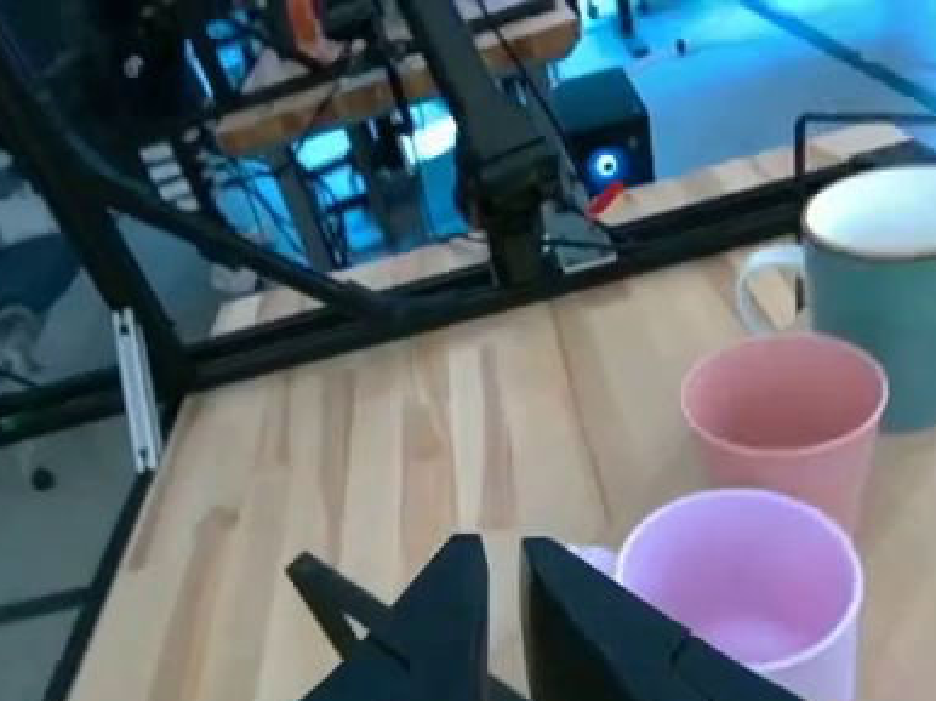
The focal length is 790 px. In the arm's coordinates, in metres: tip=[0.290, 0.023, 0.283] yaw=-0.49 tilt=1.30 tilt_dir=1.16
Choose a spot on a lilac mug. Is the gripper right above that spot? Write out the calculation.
Lilac mug: pixel (740, 595)
Where the gripper would land: below the picture
Error right in the picture ≈ 0.063 m
Error up in the picture ≈ 0.164 m
Picture right, in the arm's axes = (cos(yaw), sin(yaw)) = (cos(-0.49), sin(-0.49)) = (0.882, -0.471)
Picture up, in the arm's axes = (-sin(yaw), cos(yaw)) = (0.471, 0.882)
Move = error right × picture right + error up × picture up = 0.063 × (0.882, -0.471) + 0.164 × (0.471, 0.882) = (0.133, 0.115) m
Target = tip + move = (0.290, 0.023) + (0.133, 0.115) = (0.423, 0.138) m
Distance to move = √(0.133² + 0.115²) = 0.176 m
Lined up (within 0.02 m)? 0.176 ≥ 0.02, so no
